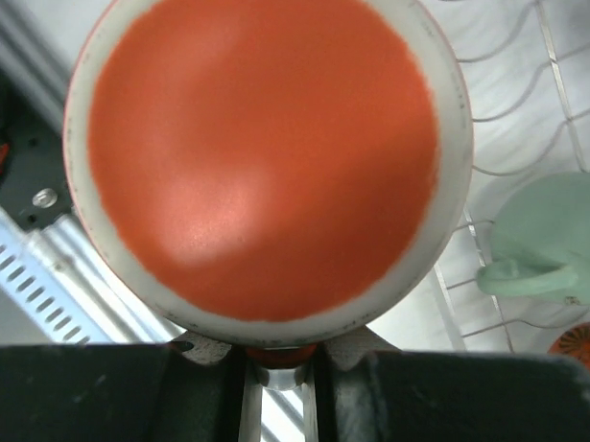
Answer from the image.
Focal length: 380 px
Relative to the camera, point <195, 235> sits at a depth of 71 mm.
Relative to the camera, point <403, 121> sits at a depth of 69 mm.
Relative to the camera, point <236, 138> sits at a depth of 69 mm.
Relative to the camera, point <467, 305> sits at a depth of 296 mm.
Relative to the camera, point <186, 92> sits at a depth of 69 mm.
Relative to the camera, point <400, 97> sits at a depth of 69 mm.
